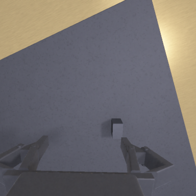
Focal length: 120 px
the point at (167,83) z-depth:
11 inches
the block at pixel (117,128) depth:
10 inches
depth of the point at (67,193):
3 inches
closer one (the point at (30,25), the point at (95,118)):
the point at (95,118)
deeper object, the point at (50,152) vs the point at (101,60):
the point at (50,152)
